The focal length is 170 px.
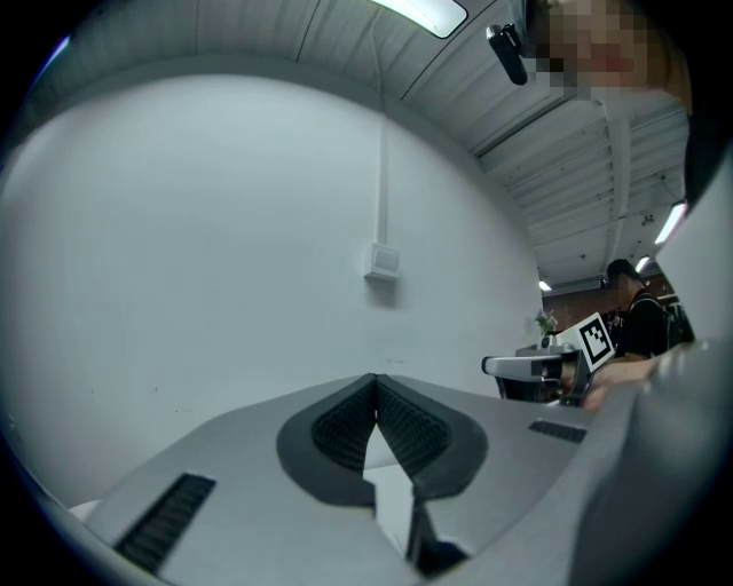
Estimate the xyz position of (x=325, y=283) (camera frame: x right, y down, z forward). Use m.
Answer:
(-0.102, -0.023, 0.408)

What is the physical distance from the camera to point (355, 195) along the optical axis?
0.49 metres

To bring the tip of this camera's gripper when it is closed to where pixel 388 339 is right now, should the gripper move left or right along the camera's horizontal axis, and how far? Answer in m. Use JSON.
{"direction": "right", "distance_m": 0.049}

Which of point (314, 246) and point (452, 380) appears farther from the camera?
point (452, 380)

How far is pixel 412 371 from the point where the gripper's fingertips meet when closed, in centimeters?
43.2

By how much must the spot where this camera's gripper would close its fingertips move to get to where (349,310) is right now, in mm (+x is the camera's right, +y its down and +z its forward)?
(-53, -9, 315)

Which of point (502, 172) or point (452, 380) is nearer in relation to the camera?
point (452, 380)

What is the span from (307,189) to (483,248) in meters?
0.88

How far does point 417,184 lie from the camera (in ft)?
2.09

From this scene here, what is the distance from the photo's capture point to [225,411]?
25.7 cm

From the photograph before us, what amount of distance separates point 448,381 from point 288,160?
2.896 ft

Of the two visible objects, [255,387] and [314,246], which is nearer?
[255,387]

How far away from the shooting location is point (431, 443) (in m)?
0.06

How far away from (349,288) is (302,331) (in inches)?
6.04

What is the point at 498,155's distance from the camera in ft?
3.20

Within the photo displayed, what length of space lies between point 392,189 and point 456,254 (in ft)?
1.21

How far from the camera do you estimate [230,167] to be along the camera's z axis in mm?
326

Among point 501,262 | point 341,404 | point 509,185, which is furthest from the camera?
point 509,185

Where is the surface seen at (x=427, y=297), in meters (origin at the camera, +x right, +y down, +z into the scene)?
(0.197, 0.014, 0.554)

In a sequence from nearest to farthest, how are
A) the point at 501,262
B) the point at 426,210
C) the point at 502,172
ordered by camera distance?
the point at 426,210
the point at 501,262
the point at 502,172

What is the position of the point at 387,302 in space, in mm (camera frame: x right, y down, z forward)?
(54, 28, 479)

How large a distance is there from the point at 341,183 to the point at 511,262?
3.930ft

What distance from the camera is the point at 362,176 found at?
20.12 inches

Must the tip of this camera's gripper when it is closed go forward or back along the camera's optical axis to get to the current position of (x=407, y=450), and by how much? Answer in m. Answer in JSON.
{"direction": "back", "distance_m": 0.039}

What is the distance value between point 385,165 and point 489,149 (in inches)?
51.26

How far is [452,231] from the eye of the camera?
0.69m

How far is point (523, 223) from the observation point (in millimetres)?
1443
